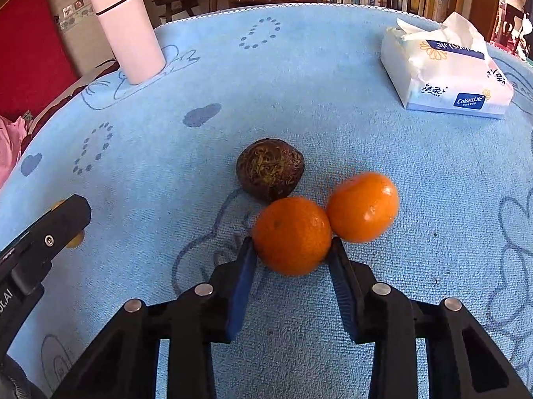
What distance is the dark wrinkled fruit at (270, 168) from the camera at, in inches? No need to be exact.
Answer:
The dark wrinkled fruit at (270, 168) sits about 5 in away.
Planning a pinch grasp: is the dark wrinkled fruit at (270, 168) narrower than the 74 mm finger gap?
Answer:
Yep
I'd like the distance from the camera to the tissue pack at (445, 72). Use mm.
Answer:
I'd estimate 153 mm.
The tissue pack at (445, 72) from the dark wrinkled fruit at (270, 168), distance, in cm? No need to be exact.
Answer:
Looks like 16 cm.
